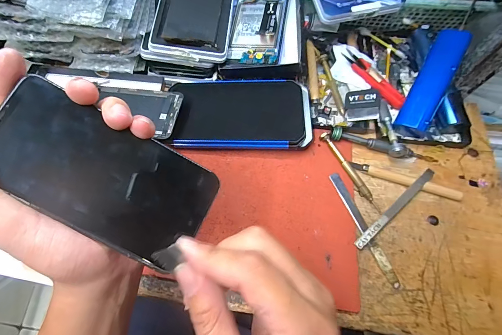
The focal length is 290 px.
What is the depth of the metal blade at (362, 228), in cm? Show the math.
Edge pixels: (332, 174), (398, 289)
Real size parallel to the image plane: about 14.6 cm
Size in pixels = sqrt((398 - 332)^2 + (289 - 174)^2) = 133 px
Distance from the camera = focal length * real size / size in pixels = 290 * 14.6 / 133 = 31.8 cm
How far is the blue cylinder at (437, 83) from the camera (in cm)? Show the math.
Edge pixels: (457, 29), (408, 134)
Real size parallel to the image plane: about 13.9 cm
Size in pixels = sqrt((457 - 408)^2 + (134 - 29)^2) = 116 px
Distance from the camera = focal length * real size / size in pixels = 290 * 13.9 / 116 = 34.8 cm
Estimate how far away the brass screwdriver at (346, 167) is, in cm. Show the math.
Edge pixels: (323, 133), (379, 213)
Real size parallel to the image plane: about 11.5 cm
Size in pixels = sqrt((379 - 323)^2 + (213 - 133)^2) = 98 px
Distance from the camera = focal length * real size / size in pixels = 290 * 11.5 / 98 = 34.0 cm
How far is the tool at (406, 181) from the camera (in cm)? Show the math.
Edge pixels: (351, 165), (463, 197)
Real size parallel to the image plane: about 13.6 cm
Size in pixels = sqrt((463 - 351)^2 + (197 - 165)^2) = 116 px
Distance from the camera = focal length * real size / size in pixels = 290 * 13.6 / 116 = 34.0 cm
